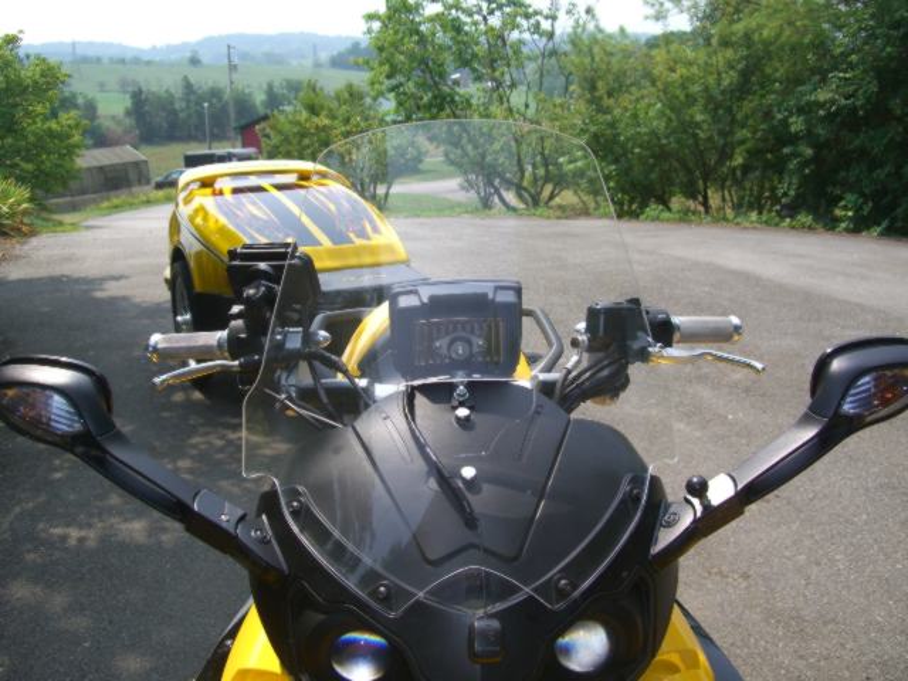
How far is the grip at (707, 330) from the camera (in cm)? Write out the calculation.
Edge pixels: (674, 329), (742, 328)
Real size ≈ 9.8 cm
Size in pixels = sqrt((742 - 674)^2 + (329 - 328)^2) = 68 px
Focal length ≈ 1000 px
Distance = focal length * real size / size in pixels = 1000 * 9.8 / 68 = 144.1 cm
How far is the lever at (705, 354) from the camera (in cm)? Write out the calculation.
Edge pixels: (648, 355), (764, 365)
Real size ≈ 15.9 cm
Size in pixels = sqrt((764 - 648)^2 + (365 - 355)^2) = 116 px
Distance = focal length * real size / size in pixels = 1000 * 15.9 / 116 = 137.1 cm
